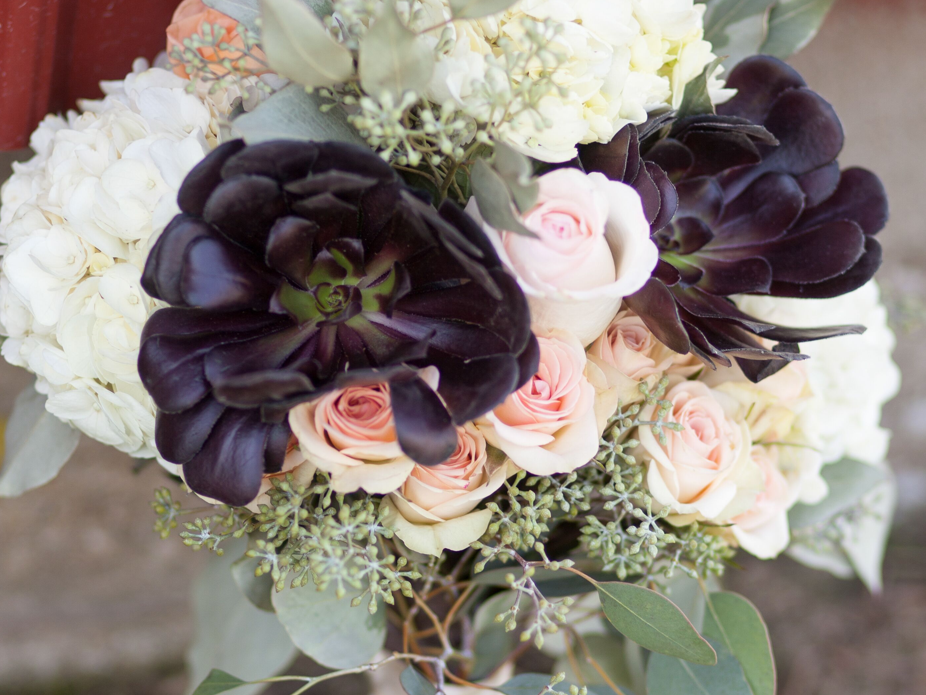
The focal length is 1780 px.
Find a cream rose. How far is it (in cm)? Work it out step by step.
Location: (580, 252)
Endpoints: (562, 336), (597, 176)
Size in the image = sqrt((597 - 562)^2 + (336 - 176)^2) = 164 px
Real size ≈ 4.3 cm
Distance from the camera = focal length * real size / size in the image = 1780 * 4.3 / 164 = 46.7 cm
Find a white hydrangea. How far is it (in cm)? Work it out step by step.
Location: (94, 247)
Endpoints: (64, 418), (139, 61)
Size in the image = sqrt((139 - 64)^2 + (418 - 61)^2) = 365 px
Real size ≈ 10.2 cm
Distance from the camera = focal length * real size / size in the image = 1780 * 10.2 / 365 = 49.7 cm
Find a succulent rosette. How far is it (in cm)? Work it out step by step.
Location: (317, 310)
Endpoints: (142, 332), (521, 291)
Size in the image = sqrt((521 - 142)^2 + (332 - 291)^2) = 381 px
Real size ≈ 10.1 cm
Distance from the camera = focal length * real size / size in the image = 1780 * 10.1 / 381 = 47.2 cm
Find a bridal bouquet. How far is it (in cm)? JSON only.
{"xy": [463, 351], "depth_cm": 47.6}
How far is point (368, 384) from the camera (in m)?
0.476
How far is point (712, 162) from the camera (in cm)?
51.7
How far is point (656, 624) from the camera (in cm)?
51.8
